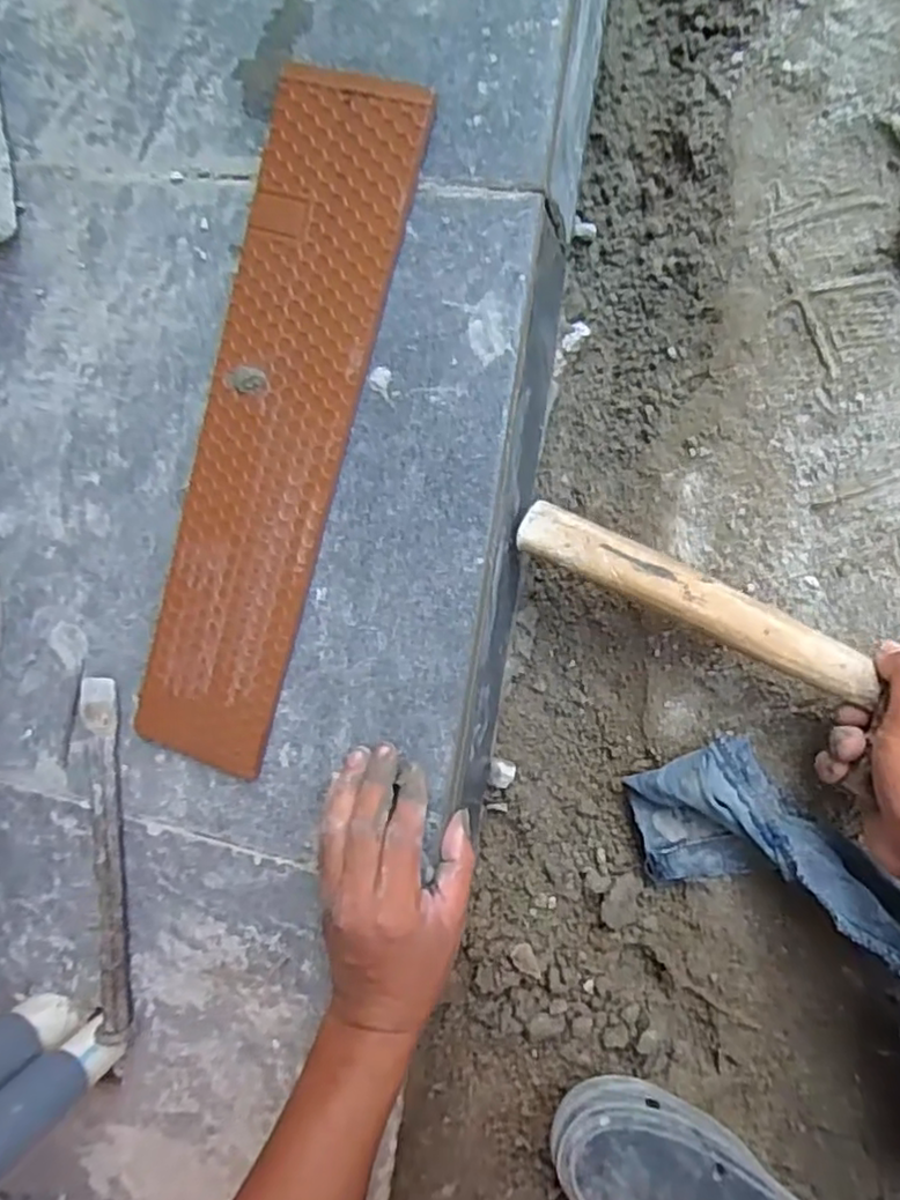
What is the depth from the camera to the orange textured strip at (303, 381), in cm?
42.3
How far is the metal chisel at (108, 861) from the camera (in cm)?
47.3
